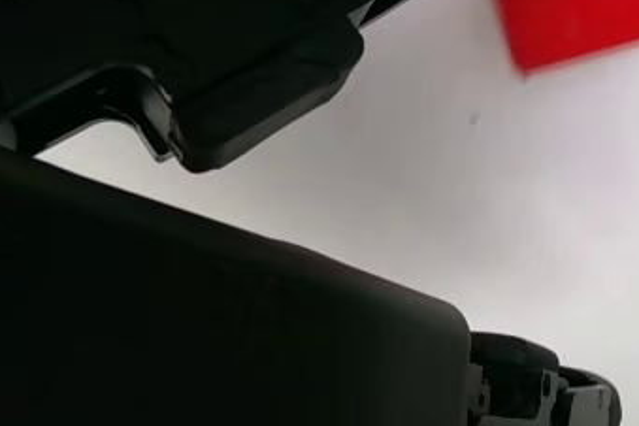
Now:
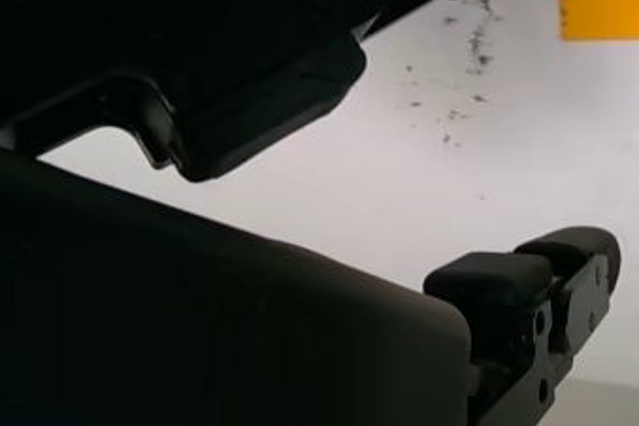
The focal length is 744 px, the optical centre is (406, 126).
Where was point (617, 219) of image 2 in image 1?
[322, 238]
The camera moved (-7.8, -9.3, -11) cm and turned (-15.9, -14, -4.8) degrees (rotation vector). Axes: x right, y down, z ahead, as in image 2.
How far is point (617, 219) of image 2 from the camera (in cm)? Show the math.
Match in image 1: (322, 238)
Lens distortion: small
Without the rotation = (322, 238) rotated by (15.9, 14, 4.8) degrees = (505, 30)
Shift in y = 30 − 219 = -189 px
Pixels from centre = 30 − 126 = -96 px
Depth = (focal length × move down − pixels from centre × move ahead) ÷ shift = (744 × (-9.3) − (-96) × (-11)) ÷ (-189) = (-6919.2 − 1056) ÷ (-189) = -7975.2 ÷ (-189) = 42.2 cm
